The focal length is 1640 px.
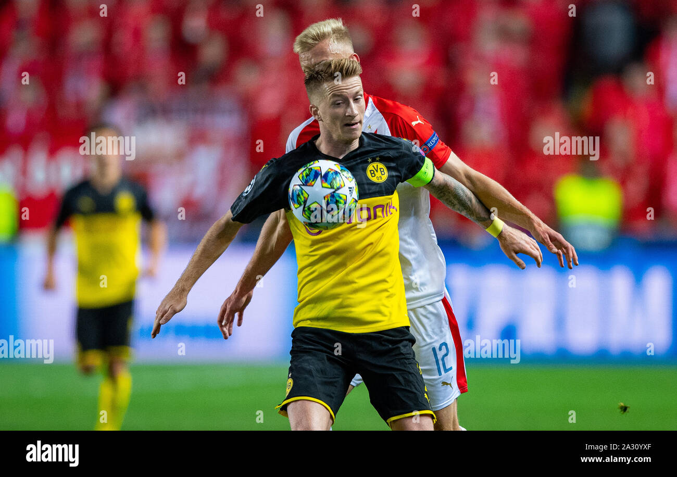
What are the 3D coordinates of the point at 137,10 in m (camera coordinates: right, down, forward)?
(-2.63, -2.97, 21.39)

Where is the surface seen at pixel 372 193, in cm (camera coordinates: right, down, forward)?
(14, -19, 688)

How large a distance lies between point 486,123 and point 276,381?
4688mm

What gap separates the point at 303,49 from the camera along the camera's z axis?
7.32 meters

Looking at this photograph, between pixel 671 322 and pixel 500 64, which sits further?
pixel 500 64

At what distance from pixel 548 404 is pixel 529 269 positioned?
227 cm

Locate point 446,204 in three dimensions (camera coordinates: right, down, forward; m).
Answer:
(0.49, -0.15, 7.43)

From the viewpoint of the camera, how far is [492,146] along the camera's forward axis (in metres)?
18.0

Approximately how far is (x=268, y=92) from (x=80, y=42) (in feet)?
10.7

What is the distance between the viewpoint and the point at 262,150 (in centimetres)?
1852

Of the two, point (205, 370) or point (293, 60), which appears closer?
point (205, 370)

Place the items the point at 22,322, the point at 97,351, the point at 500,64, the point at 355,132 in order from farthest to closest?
the point at 500,64, the point at 22,322, the point at 97,351, the point at 355,132

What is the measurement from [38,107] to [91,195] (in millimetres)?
7349

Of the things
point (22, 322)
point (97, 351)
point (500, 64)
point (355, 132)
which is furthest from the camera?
point (500, 64)

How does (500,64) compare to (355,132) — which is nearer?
(355,132)

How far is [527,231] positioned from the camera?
52.1 feet

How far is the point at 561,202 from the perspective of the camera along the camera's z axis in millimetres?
17203

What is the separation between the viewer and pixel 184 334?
51.9ft

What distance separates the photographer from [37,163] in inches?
771

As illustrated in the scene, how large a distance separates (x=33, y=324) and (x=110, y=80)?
556 centimetres

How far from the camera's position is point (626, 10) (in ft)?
66.4

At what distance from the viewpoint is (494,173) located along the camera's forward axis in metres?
17.6

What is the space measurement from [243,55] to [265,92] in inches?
55.1
